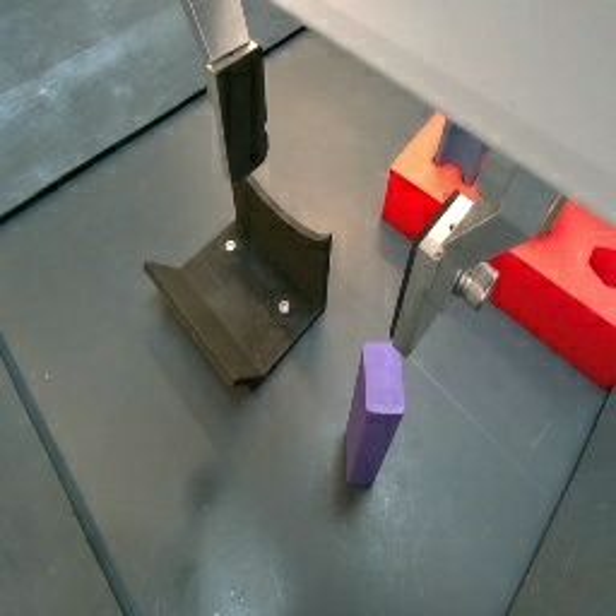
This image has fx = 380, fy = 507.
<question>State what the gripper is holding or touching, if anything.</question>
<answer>The gripper does not appear to be holding anything, though one finger's tip is right by the purple block.</answer>
<question>How far does the camera sit from the point at x=215, y=362? Use a full sentence.</question>
<answer>The distance between the lens and the point at x=215, y=362 is 11.1 inches.</answer>
<question>camera distance: the point at x=590, y=354 less than the point at x=434, y=164? Reply YES or NO.</question>
<answer>YES.</answer>
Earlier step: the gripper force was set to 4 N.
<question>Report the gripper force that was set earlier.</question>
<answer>4 N</answer>
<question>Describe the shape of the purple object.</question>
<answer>A slim rectangular block</answer>
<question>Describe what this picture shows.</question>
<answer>A robot gripper's two fingers reach over a grey surface with an upright purple block, a black curved holder fixed with two screws, and a red block with cutouts.</answer>
